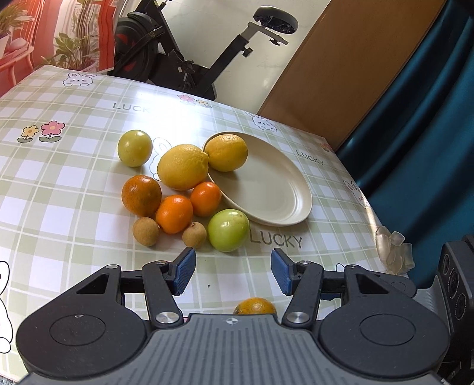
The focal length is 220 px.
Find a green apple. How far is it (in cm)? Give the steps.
Location: (228, 230)
Edge pixels: (212, 245), (244, 213)
Apparent size = √((244 - 212)² + (245 - 213)²) = 45 px
True size ≈ 4.8 cm
Depth = focal length × true size / apparent size = 220 × 4.8 / 45 = 23.5 cm
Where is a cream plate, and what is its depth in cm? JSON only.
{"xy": [275, 189], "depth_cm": 36.4}
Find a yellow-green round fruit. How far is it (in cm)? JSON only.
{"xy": [135, 148], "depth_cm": 24.1}
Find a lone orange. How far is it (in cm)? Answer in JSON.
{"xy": [255, 306], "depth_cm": 18.5}
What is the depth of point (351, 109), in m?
0.618
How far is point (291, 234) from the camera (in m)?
0.316
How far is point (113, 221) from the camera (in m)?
0.210
